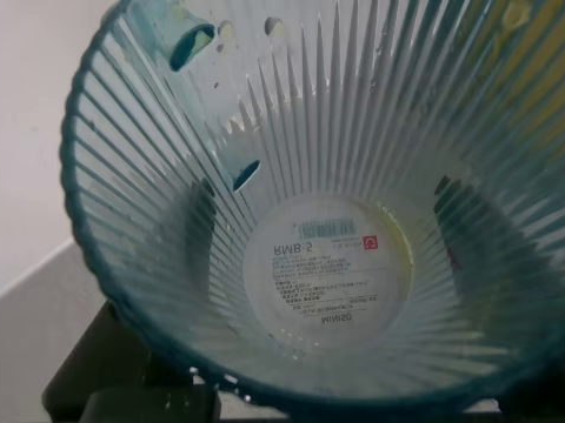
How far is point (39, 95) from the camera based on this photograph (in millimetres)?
345

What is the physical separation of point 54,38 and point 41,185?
0.720ft

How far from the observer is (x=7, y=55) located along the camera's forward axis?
30.3 centimetres

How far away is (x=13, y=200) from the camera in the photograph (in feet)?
1.55

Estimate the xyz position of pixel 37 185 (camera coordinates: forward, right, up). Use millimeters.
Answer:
(457, -291, 31)

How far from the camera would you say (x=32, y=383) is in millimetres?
635

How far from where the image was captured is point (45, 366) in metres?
0.61

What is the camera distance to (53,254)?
0.64 meters

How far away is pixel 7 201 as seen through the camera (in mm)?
473

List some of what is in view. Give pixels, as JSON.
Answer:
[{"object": "ribbed clear blue-grey plastic cup", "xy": [356, 187]}]

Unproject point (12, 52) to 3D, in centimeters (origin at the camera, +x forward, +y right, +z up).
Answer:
(30.3, -21.2, 12.5)

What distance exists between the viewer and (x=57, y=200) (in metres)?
0.50
